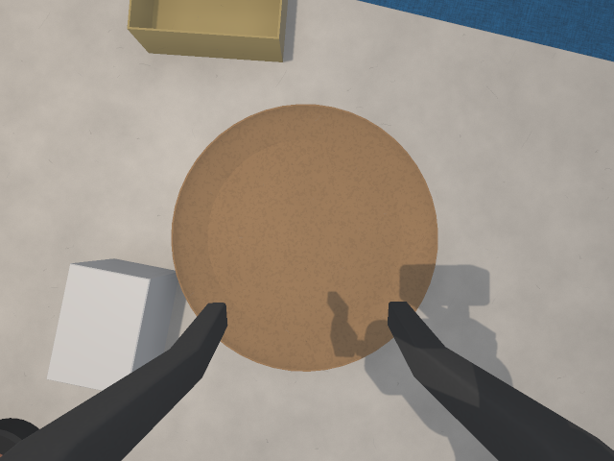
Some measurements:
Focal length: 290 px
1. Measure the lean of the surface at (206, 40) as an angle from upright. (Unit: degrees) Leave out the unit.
0
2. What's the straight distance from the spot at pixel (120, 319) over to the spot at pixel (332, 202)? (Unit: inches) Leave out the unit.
8.6
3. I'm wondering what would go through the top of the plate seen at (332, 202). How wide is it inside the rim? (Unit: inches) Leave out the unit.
10.0
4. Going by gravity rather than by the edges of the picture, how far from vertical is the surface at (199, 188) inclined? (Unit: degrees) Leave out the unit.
56
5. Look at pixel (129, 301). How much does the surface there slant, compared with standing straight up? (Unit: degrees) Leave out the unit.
90
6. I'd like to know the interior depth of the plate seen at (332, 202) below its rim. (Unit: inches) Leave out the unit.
0.8
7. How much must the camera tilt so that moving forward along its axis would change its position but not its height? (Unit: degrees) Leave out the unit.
88
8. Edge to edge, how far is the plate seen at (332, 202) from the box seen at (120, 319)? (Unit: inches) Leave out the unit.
0.3
